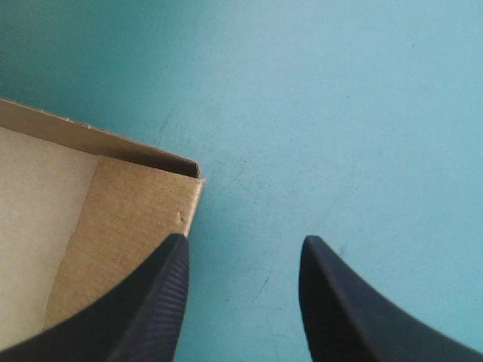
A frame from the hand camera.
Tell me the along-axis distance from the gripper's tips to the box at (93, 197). The box at (93, 197) is 170 millimeters ahead.
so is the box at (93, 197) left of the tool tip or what Yes
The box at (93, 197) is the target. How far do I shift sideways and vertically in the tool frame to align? Shift 121 millimeters to the left and 60 millimeters down.
